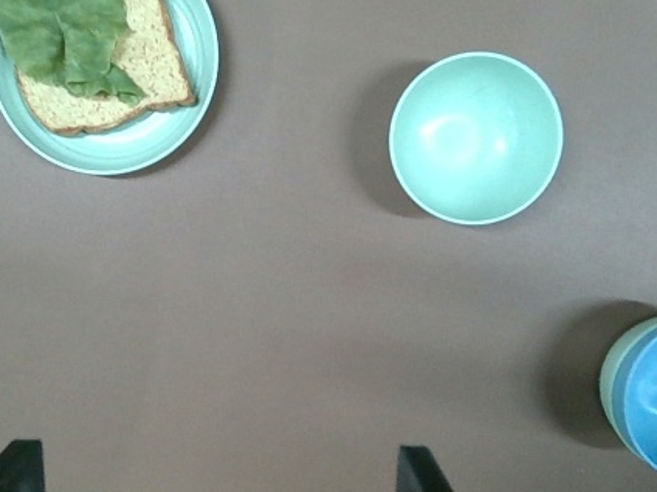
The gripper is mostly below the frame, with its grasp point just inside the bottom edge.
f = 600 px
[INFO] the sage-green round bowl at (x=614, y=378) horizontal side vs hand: right
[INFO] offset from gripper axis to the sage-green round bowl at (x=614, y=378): right: 30 centimeters, down: 7 centimeters
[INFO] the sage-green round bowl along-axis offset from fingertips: 32 centimeters
